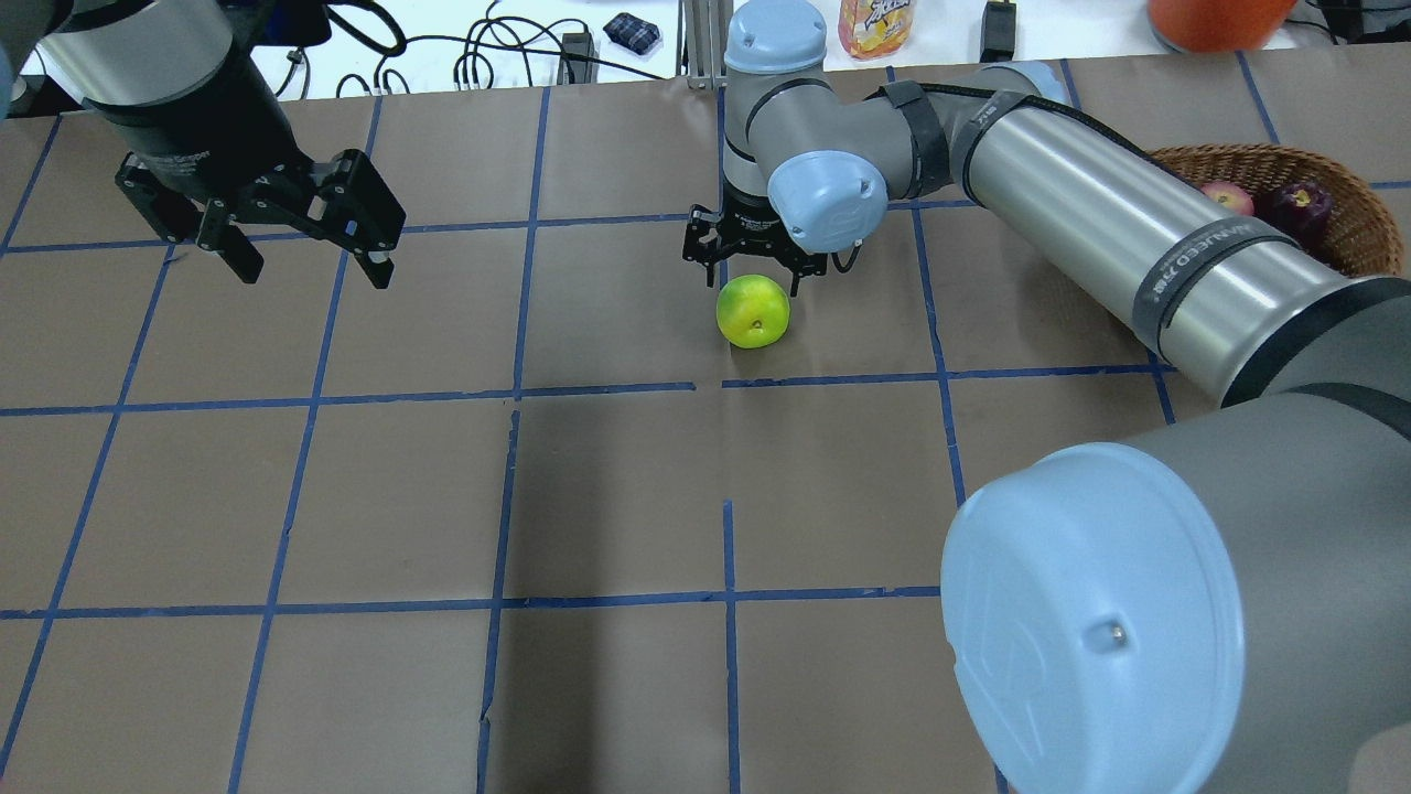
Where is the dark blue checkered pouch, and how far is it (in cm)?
(634, 35), 120.7 cm
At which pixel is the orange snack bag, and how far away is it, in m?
(868, 29), 1.142 m
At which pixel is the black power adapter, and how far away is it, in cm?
(998, 17), 117.7 cm
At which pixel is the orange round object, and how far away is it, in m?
(1203, 25), 1.097 m
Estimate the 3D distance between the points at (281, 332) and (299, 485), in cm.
21.0
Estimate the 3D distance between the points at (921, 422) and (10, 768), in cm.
97.9
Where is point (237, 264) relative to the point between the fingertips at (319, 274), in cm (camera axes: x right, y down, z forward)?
-4.4, -0.3, -1.9
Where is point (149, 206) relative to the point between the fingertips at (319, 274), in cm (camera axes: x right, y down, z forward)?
-6.5, -2.9, -6.9
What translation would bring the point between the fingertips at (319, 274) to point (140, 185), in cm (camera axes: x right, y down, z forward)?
-6.0, -3.7, -8.3
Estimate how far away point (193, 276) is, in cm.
98.9
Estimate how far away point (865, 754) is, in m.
0.717
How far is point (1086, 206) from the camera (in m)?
0.433
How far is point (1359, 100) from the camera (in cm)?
99.8
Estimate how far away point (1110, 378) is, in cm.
86.1
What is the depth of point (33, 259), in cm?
101.6
